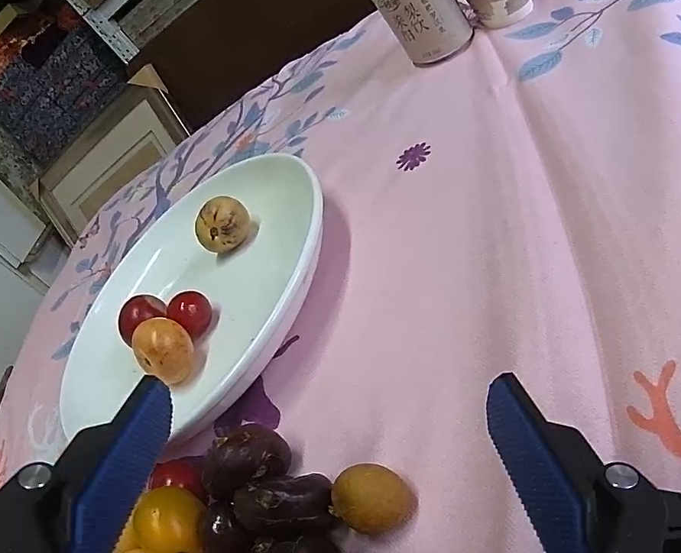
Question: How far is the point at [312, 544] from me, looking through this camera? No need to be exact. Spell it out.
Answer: Sixteen centimetres

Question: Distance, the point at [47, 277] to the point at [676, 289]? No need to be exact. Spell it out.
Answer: One hundred sixty-nine centimetres

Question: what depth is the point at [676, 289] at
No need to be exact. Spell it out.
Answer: Fourteen centimetres

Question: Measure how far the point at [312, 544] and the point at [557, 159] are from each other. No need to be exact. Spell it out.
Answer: Twenty-one centimetres

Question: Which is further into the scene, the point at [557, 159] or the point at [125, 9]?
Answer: The point at [125, 9]

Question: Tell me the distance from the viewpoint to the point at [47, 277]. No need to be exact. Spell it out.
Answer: One hundred forty centimetres

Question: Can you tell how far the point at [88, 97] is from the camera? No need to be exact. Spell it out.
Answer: One hundred twenty-seven centimetres

